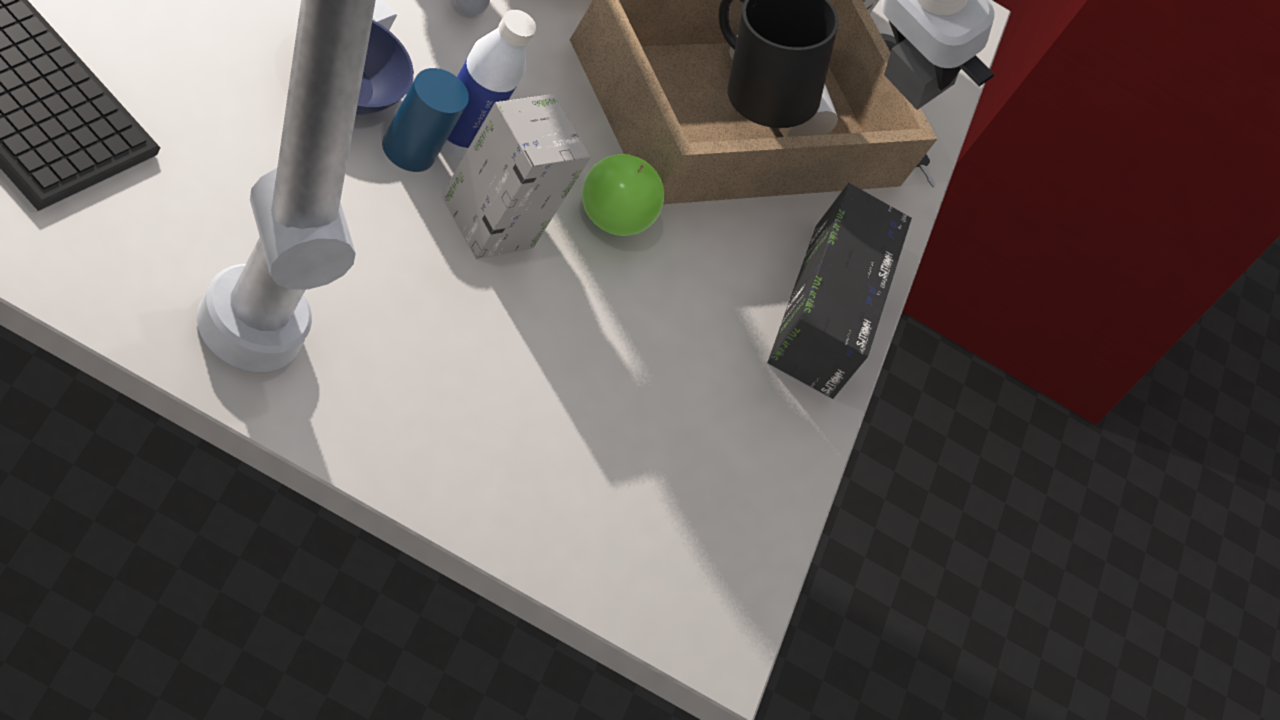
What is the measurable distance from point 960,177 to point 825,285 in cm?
137.1

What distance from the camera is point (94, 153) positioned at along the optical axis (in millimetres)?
2179

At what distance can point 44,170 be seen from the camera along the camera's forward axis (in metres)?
2.147

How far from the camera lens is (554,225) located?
237.6 centimetres

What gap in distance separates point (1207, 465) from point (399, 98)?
79.46 inches

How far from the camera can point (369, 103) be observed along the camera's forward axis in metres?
2.360

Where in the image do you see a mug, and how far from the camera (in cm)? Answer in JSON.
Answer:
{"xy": [779, 58], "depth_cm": 240.7}

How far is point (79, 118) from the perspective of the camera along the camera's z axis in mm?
2198

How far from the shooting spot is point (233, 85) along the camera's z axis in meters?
2.311

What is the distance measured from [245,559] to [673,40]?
96.1 centimetres

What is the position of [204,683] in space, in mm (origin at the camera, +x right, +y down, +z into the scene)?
(-504, 374, 3053)

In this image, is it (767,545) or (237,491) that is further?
(237,491)

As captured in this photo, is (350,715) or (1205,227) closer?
(350,715)

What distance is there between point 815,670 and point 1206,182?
852 mm

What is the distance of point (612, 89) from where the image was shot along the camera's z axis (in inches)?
97.36

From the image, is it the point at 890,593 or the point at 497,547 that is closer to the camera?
the point at 497,547

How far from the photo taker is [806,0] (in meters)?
2.461

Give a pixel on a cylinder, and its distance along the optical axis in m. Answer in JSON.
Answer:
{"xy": [425, 119], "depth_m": 2.289}

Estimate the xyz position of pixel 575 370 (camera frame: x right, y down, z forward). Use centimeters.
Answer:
(-5.6, 0.9, 228.5)
